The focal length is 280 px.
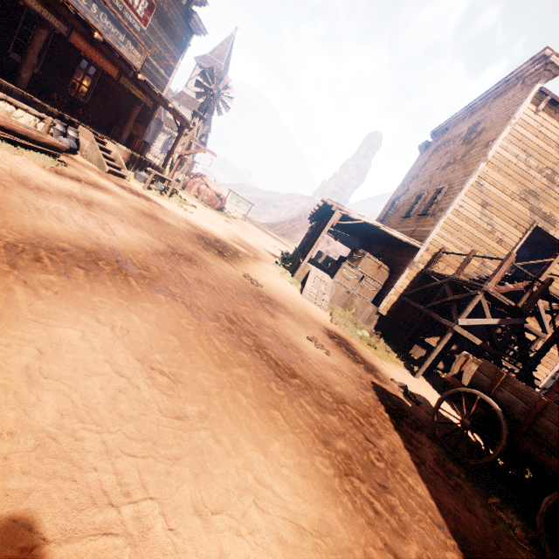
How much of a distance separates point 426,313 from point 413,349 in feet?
11.7

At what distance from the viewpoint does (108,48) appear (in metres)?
9.67

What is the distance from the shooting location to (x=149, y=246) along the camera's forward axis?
5.54 meters

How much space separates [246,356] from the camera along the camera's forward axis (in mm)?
3699

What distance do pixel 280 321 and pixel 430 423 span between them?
11.7ft

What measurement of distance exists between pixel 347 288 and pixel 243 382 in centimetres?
950

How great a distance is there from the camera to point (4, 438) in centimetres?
146

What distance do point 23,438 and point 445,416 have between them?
7819 mm

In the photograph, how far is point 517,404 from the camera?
14.1ft

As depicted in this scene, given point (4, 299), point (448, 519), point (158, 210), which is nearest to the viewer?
point (4, 299)

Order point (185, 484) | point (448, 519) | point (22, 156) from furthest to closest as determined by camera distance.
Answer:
point (22, 156)
point (448, 519)
point (185, 484)

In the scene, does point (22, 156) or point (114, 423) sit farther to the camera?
point (22, 156)

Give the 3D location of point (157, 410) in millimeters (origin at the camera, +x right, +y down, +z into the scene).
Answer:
(-941, 1008, 2158)

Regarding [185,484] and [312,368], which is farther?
[312,368]

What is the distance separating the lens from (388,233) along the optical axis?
11.6 m

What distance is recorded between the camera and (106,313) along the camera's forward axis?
285cm

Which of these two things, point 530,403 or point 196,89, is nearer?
point 530,403

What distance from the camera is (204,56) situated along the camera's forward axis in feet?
114

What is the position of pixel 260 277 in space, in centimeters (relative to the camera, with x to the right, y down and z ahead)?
(-61, -7, 904)

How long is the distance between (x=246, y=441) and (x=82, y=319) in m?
1.86

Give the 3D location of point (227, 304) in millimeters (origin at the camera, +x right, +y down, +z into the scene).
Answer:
(-951, 456, 5117)

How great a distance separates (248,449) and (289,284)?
874 centimetres

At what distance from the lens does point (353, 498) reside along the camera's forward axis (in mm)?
2500
